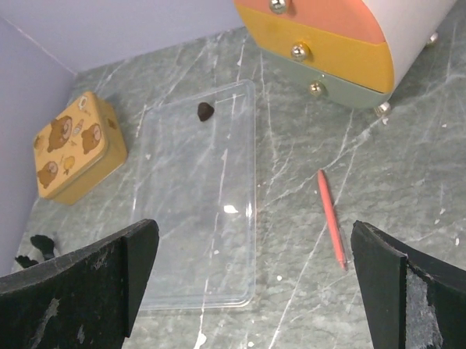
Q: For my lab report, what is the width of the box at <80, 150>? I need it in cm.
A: For the box at <80, 150>, the width is 20.0 cm.
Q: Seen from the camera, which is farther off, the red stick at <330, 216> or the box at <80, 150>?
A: Between the red stick at <330, 216> and the box at <80, 150>, the one lying at greater depth is the box.
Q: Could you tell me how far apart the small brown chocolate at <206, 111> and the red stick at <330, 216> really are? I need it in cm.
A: The small brown chocolate at <206, 111> and the red stick at <330, 216> are 30.8 cm apart.
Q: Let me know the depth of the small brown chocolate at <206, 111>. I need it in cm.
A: The small brown chocolate at <206, 111> is at a depth of 61.6 cm.
